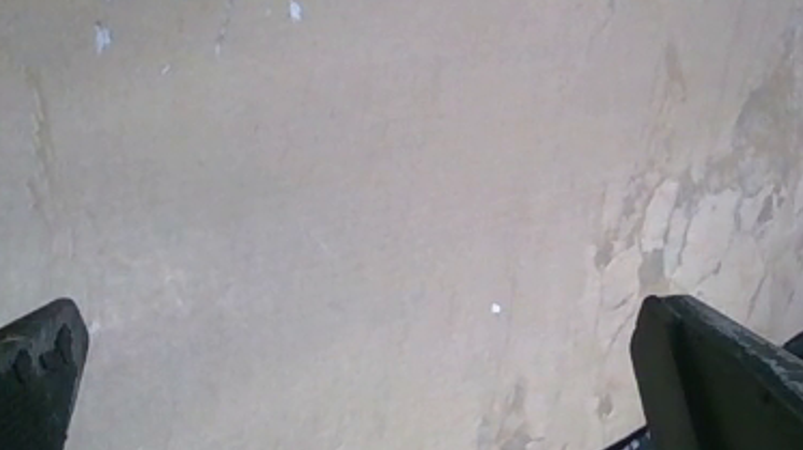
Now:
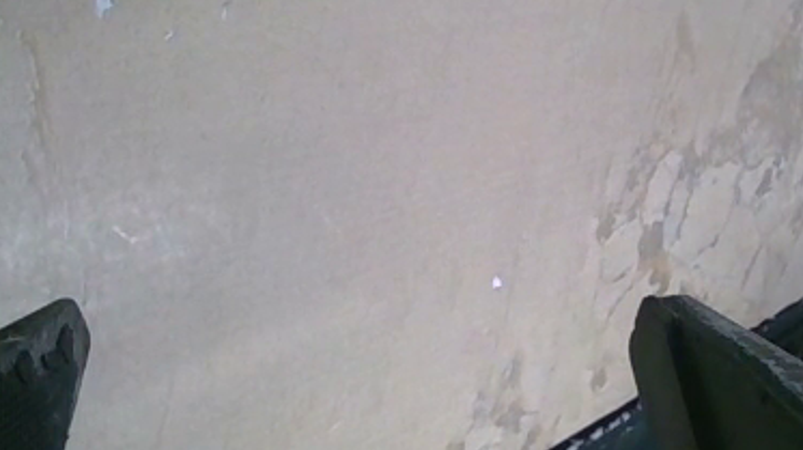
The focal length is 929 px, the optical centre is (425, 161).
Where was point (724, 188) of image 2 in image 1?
[724, 215]
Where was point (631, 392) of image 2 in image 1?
[639, 420]
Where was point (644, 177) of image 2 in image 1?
[641, 204]
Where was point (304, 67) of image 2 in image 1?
[297, 98]
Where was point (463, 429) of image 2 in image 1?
out of view
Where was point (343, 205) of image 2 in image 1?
[339, 231]
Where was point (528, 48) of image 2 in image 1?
[517, 78]
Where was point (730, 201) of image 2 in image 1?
[731, 228]
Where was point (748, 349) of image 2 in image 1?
on the gripper
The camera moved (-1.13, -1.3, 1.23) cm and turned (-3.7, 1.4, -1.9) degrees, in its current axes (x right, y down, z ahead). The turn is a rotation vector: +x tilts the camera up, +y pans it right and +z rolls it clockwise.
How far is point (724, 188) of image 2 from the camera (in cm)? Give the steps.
Same point in image 1: (724, 215)
Lens distortion: small
With the camera's turn undone = (724, 215) rotated by (3.7, -1.4, 1.9) degrees = (698, 164)
Shift in x = 698 - 724 = -26 px
Pixels from centre = 698 - 425 = 273 px
Depth = (focal length * move right - pixels from centre * move ahead) / shift = (929 * (-1.13) - 273 * 1.23) / (-26) = (-1049.77 - 335.79) / (-26) = -1385.56 / (-26) = 53.3 cm
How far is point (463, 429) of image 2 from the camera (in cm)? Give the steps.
Same point in image 1: out of view, so can't triangulate
Depth: about 40.2 cm
